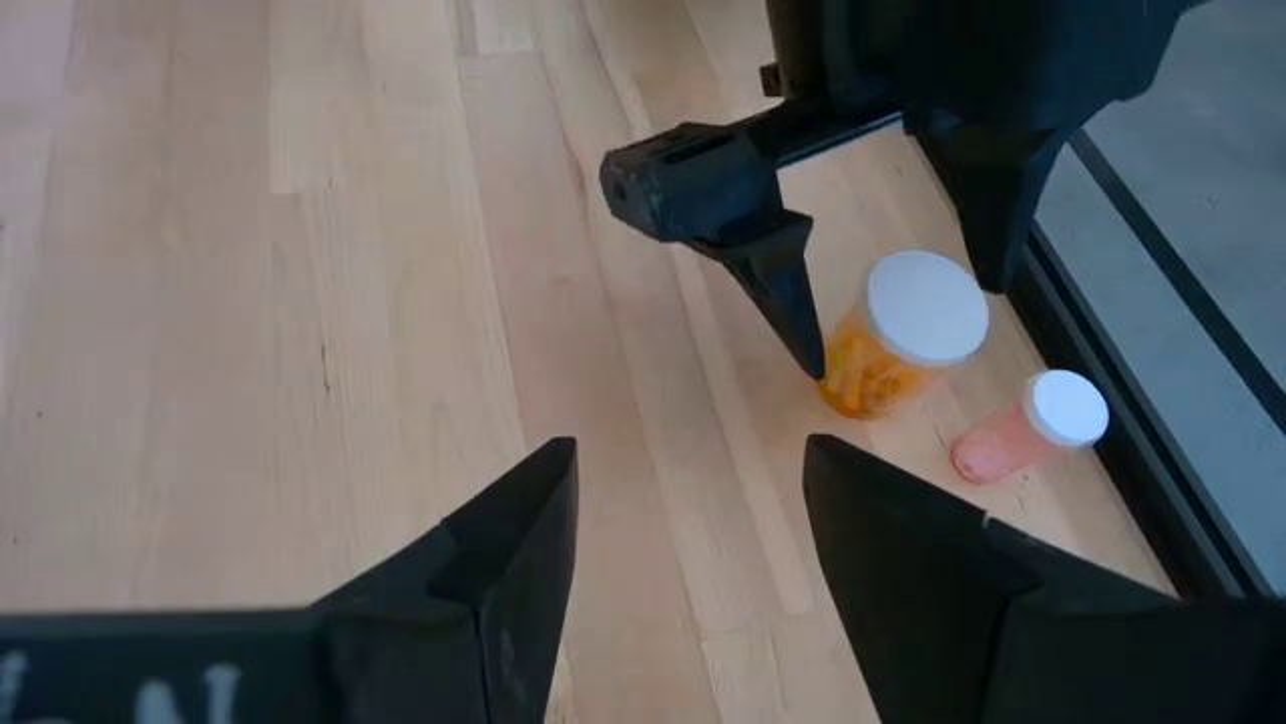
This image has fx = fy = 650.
- I'd like to know the width of the white cap @ 927,302. Reply in plain English.
- About 4.3cm.
